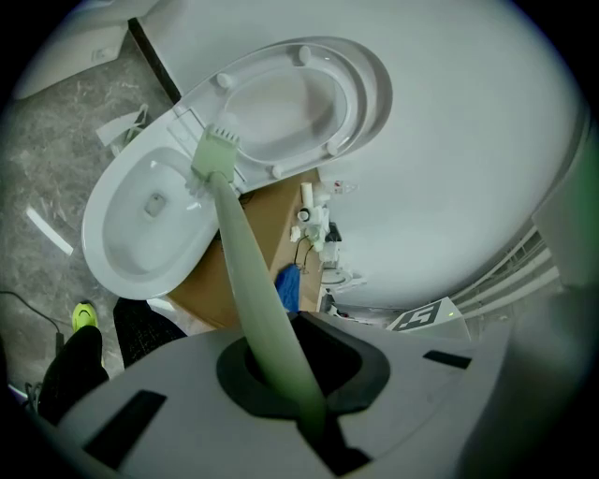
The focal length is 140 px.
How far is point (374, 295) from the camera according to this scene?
7.375 feet

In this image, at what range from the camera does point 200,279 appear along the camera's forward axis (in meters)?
0.400

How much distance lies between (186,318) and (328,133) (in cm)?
119.7

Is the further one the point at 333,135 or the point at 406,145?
the point at 406,145

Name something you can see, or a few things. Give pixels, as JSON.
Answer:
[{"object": "toilet brush", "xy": [245, 282]}]

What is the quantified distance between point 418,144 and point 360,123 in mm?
406

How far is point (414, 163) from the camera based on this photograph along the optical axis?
1.712 ft

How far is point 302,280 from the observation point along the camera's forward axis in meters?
0.589

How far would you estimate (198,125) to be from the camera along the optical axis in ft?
1.000

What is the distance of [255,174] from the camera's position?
1.574 feet

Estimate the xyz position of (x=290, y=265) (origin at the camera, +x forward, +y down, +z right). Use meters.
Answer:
(0.474, 0.085, -0.032)

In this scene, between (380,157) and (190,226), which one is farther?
(380,157)

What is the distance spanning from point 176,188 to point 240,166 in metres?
0.280

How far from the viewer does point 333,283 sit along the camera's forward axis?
134.3cm

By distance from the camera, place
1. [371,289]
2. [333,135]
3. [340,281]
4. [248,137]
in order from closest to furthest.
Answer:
[333,135]
[248,137]
[340,281]
[371,289]

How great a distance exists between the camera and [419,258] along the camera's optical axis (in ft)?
3.709

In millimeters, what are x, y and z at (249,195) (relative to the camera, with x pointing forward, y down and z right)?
(581, -198, -221)

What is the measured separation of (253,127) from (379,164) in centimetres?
57.8
